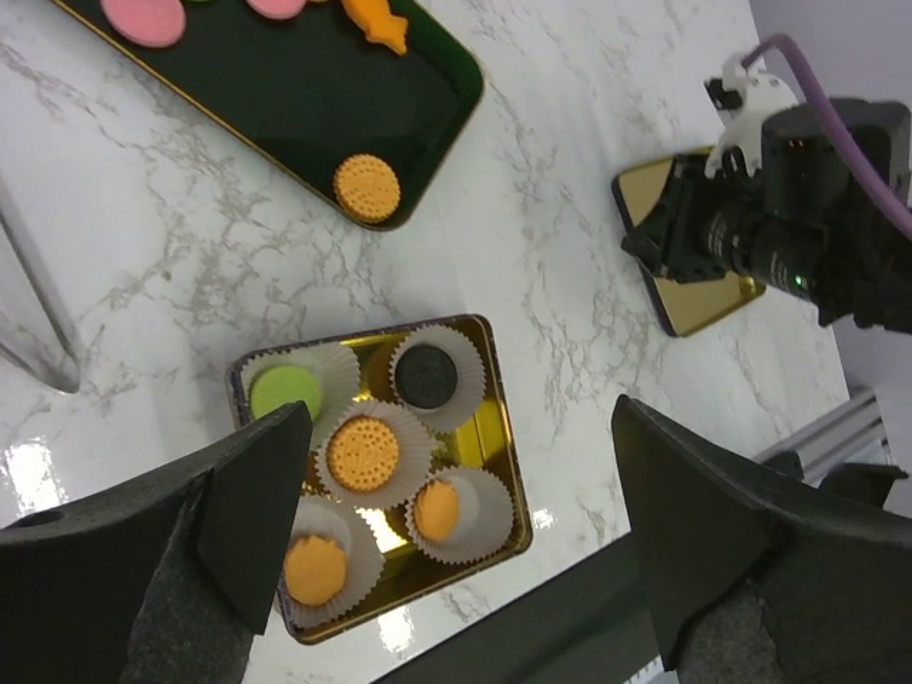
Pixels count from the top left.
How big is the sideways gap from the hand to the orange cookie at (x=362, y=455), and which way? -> left by 66 mm
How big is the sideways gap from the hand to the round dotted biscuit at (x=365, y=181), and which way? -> left by 68 mm
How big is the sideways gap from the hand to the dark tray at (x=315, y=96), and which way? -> left by 105 mm
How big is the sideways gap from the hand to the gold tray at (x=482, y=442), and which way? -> right by 15 mm
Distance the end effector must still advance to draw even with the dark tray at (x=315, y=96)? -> 312 mm
